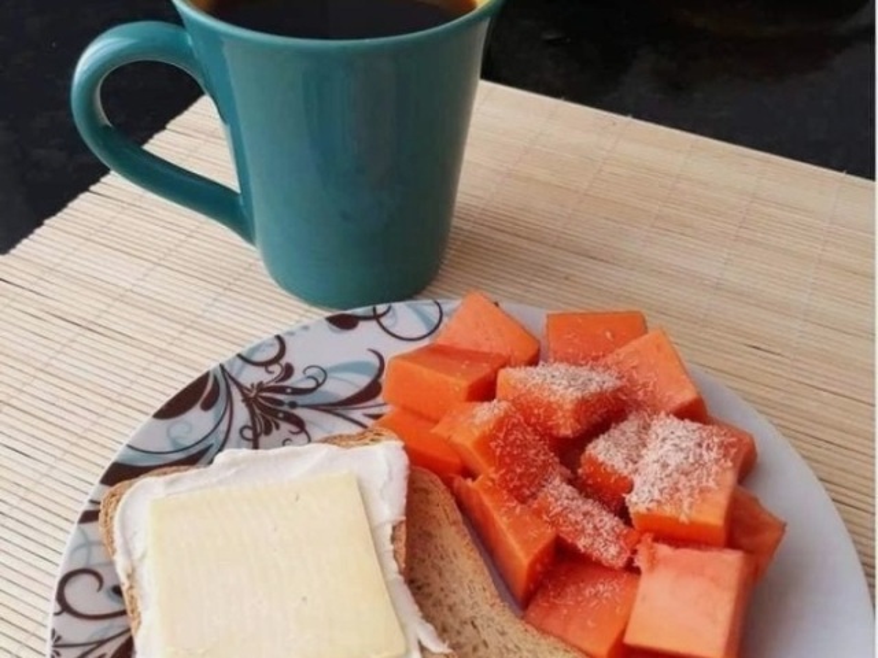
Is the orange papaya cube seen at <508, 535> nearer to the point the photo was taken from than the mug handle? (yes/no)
Yes
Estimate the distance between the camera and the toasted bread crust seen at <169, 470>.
546 millimetres
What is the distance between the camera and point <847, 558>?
533 millimetres
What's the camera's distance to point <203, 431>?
566 millimetres
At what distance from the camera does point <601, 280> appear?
662 millimetres
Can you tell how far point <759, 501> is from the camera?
547 millimetres
